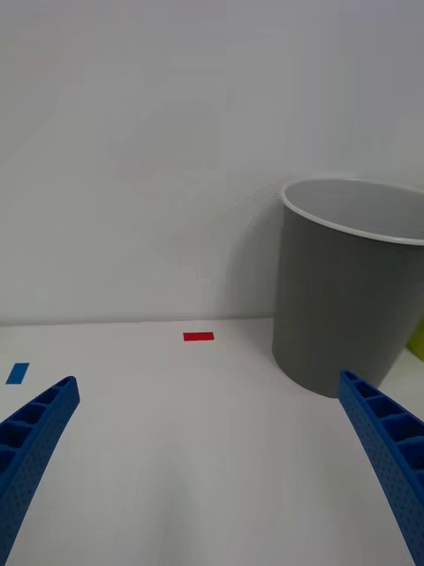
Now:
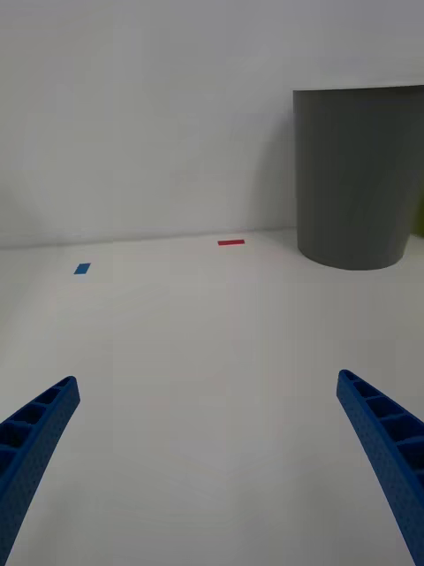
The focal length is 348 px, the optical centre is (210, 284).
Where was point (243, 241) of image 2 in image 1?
[212, 336]
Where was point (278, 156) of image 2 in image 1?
[258, 247]
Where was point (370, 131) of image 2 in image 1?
[372, 279]
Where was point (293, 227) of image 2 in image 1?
[267, 316]
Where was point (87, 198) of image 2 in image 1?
[29, 278]
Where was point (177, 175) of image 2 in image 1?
[141, 259]
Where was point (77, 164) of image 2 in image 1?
[17, 240]
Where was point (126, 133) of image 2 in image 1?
[81, 211]
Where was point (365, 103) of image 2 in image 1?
[370, 252]
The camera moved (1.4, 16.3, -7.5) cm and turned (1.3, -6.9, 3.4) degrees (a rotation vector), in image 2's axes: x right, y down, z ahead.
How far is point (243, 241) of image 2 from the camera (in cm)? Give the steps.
In image 1: (212, 336)
Lens distortion: small
Corrected for the turn = (212, 336) rotated by (-1.3, 6.9, -3.4) degrees = (258, 343)
Parallax in y = 343 − 241 = 102 px
Pixels from centre = 343 − 284 = 59 px
Depth = (focal length × move down − pixels from centre × move ahead) / parallax = (348 × 16.3 − 59 × (-7.5)) / 102 = (5672.4 − (-442.5)) / 102 = 6114.9 / 102 = 59.9 cm
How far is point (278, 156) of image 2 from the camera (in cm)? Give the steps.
In image 1: (258, 247)
Lens distortion: small
Corrected for the turn = (258, 247) rotated by (-1.3, 6.9, -3.4) degrees = (299, 250)
Parallax in y = 250 − 156 = 94 px
Pixels from centre = 250 − 284 = -34 px
Depth = (focal length × move down − pixels from centre × move ahead) / parallax = (348 × 16.3 − (-34) × (-7.5)) / 94 = (5672.4 − 255) / 94 = 5417.4 / 94 = 57.6 cm
